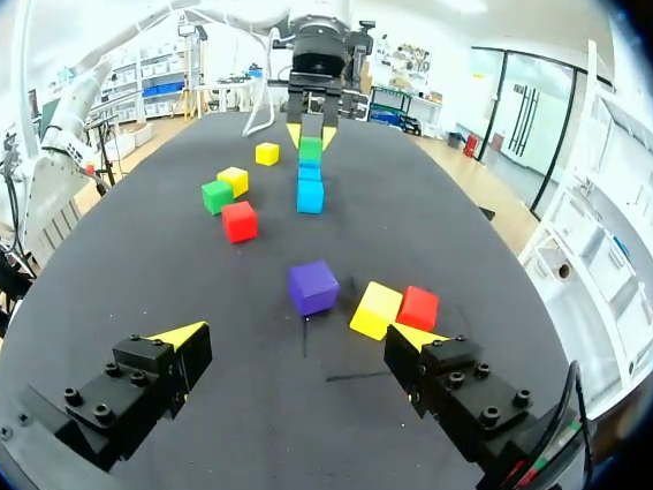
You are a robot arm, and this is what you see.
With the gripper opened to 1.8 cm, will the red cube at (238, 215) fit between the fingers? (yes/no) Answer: no
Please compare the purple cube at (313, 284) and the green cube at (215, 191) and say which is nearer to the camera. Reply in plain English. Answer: That's the purple cube.
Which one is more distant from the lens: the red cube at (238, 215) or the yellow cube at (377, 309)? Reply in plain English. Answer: It's the red cube.
